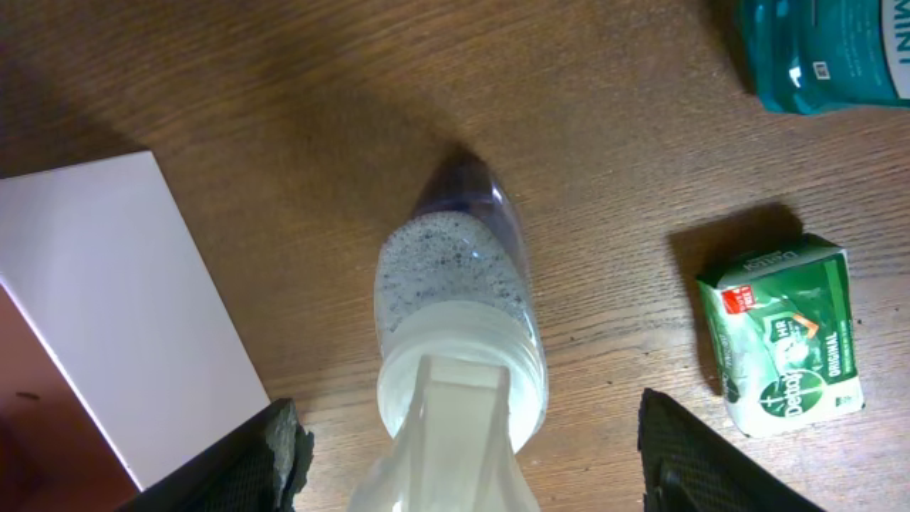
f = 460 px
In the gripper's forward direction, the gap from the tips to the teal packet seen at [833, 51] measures 8.2 centimetres.
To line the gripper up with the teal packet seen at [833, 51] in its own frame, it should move 11.7 centimetres to the right and 7.0 centimetres up.
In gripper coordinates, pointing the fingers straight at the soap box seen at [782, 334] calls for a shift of 14.3 centimetres to the right and 4.2 centimetres down.
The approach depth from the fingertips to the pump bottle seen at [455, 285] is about 3.5 centimetres.
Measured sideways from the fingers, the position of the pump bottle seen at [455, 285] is 0.1 centimetres to the right.
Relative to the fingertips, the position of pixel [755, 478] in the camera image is lower.
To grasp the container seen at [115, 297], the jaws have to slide left.
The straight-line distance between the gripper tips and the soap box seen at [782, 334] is 17.7 centimetres.
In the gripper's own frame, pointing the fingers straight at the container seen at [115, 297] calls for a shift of 14.0 centimetres to the left and 2.4 centimetres down.
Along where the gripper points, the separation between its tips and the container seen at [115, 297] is 9.3 centimetres.
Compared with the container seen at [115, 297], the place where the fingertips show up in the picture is lower.
